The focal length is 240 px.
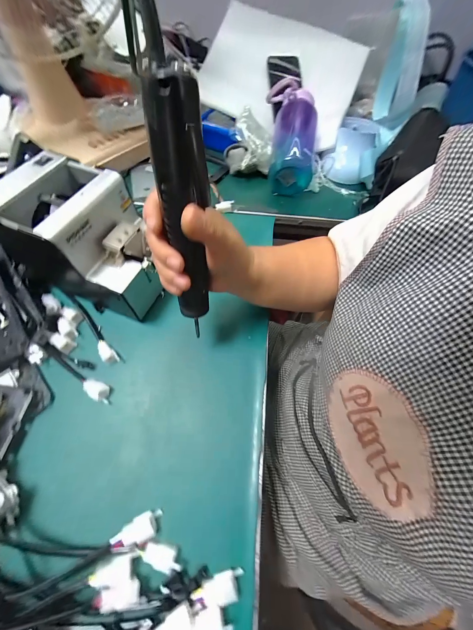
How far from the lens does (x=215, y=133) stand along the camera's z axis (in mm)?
562

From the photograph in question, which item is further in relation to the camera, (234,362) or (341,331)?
(234,362)

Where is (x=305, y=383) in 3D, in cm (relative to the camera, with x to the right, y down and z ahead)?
(10.4, 10.3, 35.8)

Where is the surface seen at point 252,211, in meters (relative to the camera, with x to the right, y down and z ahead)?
(0.032, -0.212, 0.486)

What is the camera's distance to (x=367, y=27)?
59.0 centimetres

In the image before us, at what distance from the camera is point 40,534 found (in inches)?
9.39

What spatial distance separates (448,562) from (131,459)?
0.976ft

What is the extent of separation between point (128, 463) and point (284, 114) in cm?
66.3

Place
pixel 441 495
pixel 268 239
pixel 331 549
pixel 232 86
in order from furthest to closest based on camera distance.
pixel 232 86 > pixel 268 239 > pixel 331 549 > pixel 441 495

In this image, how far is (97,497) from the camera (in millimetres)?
257

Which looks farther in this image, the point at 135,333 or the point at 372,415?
the point at 135,333

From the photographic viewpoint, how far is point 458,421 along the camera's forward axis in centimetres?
17.7

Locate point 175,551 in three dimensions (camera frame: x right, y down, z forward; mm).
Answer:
(-59, 231, 232)

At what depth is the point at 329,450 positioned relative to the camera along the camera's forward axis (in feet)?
0.90

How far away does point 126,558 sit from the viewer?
0.23 meters

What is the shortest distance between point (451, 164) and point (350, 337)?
0.18 metres

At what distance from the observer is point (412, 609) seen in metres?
0.31

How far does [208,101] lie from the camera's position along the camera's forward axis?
2.241ft

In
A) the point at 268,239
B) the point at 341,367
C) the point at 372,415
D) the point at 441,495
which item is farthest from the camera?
the point at 268,239

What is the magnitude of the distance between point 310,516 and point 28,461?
0.38m

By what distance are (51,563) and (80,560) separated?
0.078 feet

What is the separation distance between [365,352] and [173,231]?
221 millimetres

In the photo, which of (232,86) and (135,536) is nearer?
(135,536)
